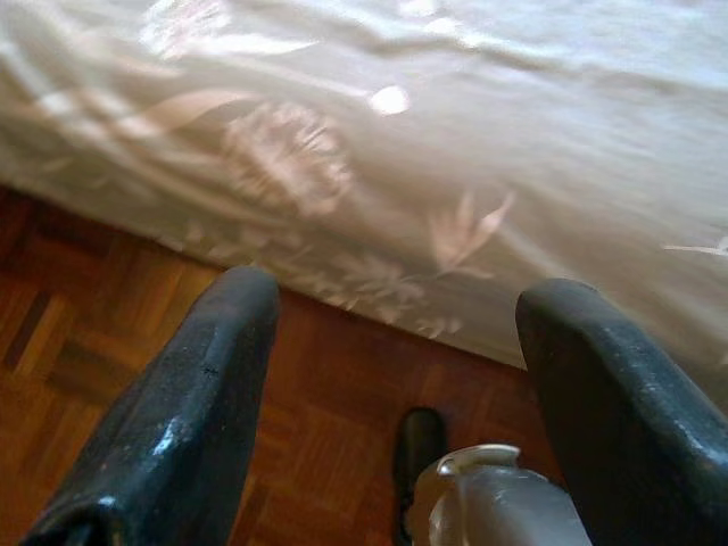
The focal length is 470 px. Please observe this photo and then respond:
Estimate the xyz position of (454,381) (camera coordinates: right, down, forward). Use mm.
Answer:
(134, 162, 674)

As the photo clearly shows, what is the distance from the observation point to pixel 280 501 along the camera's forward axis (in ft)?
2.17

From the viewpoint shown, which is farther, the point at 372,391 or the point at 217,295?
the point at 372,391

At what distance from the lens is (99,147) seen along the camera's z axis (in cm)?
32.7

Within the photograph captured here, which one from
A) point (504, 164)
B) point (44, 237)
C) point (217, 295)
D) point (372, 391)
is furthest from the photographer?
point (44, 237)

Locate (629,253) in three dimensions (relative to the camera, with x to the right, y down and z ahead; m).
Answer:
(0.162, -0.012, 0.275)

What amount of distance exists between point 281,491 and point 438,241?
1.729 feet

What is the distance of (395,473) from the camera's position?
0.65m

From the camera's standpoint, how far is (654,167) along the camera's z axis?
0.889 feet

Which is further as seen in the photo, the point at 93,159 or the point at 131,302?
the point at 131,302

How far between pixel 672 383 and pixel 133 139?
1.135ft

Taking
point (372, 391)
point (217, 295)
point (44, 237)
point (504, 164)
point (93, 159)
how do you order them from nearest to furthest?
1. point (217, 295)
2. point (504, 164)
3. point (93, 159)
4. point (372, 391)
5. point (44, 237)

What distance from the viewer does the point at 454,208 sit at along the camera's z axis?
28.8 cm

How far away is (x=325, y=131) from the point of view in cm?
29.2

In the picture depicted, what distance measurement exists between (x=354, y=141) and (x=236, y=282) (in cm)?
21.8

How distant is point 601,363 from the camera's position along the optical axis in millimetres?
69

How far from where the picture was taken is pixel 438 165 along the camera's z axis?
0.28 meters

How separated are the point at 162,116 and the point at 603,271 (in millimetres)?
306

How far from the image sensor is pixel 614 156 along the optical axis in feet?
0.90

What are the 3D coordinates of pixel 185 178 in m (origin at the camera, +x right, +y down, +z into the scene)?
(-0.127, -0.067, 0.326)

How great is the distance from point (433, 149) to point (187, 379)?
25.0 cm

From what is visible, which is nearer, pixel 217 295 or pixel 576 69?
pixel 217 295

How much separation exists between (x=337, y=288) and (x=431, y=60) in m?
0.22
